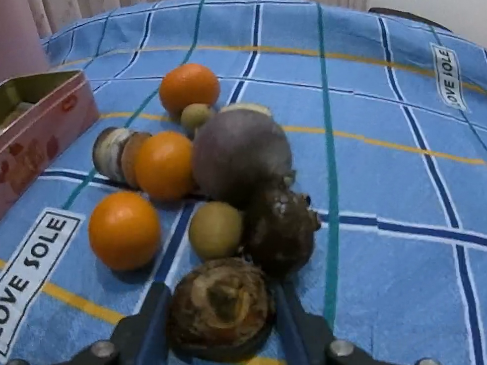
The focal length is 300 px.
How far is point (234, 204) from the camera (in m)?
0.140
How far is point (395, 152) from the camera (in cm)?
18.2
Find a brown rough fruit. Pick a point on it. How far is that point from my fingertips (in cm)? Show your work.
Where the fingertips would meet: pixel (222, 298), depth ~ 12.9 cm
Brown rough fruit: pixel (222, 306), depth ~ 10.2 cm
Forward = object depth - fingertip depth = 10.2 - 12.9 = -2.7 cm
Right of the fingertips ~ 0.0 cm
Down from the fingertips ~ -0.5 cm
Straight-line distance = sqrt(forward**2 + right**2 + down**2) = sqrt((-2.7)**2 + 0.0**2 + (-0.5)**2) = 2.7 cm
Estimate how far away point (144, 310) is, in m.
0.097
